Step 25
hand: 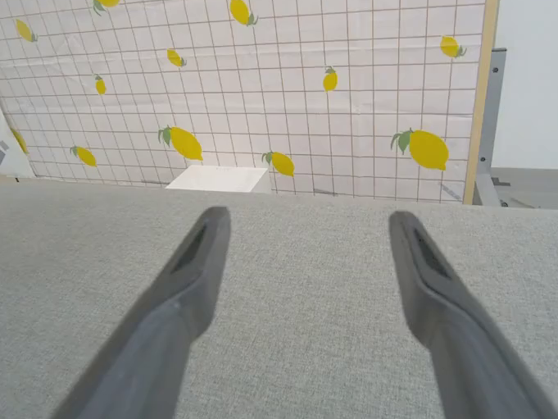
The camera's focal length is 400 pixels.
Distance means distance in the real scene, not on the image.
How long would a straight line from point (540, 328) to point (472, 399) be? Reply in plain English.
Roughly 217 mm in a straight line.
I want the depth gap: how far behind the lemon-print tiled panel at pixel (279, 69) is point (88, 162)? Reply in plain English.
That's about 332 mm.
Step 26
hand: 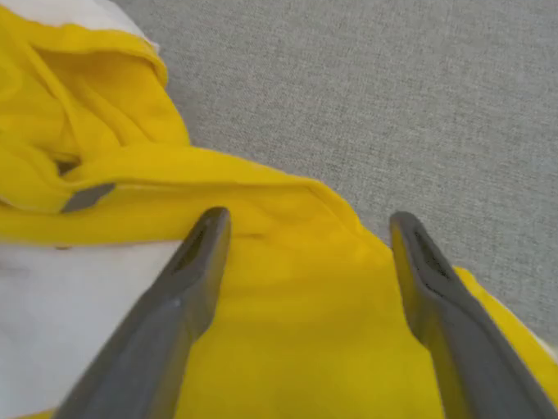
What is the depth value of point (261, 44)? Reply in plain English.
Close to 167 mm.
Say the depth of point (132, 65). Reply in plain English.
About 121 mm.
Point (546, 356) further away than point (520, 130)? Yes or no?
no
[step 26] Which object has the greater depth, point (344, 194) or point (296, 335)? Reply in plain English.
That would be point (344, 194).
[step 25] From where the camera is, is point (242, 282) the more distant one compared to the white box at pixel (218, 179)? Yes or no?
no
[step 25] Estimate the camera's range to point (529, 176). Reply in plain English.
I'd estimate 988 mm.
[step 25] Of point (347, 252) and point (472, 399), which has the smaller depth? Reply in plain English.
The nearer one is point (472, 399).
